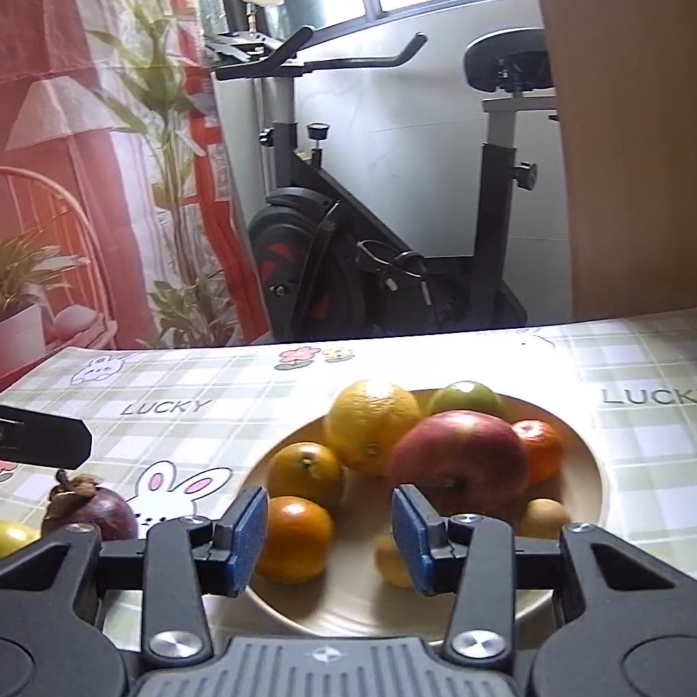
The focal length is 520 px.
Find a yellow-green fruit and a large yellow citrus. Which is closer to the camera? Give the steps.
Yellow-green fruit: at (3, 539), depth ≈ 24.5 cm
Large yellow citrus: at (371, 420), depth ≈ 27.2 cm
Compare the depths: 24.5 < 27.2
Closer: yellow-green fruit
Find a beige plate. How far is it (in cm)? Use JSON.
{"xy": [597, 490], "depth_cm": 21.8}
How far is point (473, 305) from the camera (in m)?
1.048
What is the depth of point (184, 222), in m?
1.089
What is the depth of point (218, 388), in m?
0.470
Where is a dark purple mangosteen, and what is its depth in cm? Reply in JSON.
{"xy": [91, 511], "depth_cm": 24.9}
